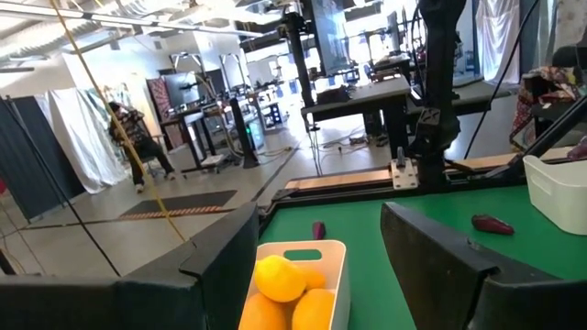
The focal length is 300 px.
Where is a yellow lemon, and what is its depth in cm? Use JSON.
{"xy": [278, 276], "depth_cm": 34.9}
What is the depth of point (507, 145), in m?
2.63
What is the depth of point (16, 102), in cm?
393.4
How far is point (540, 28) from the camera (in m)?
3.55
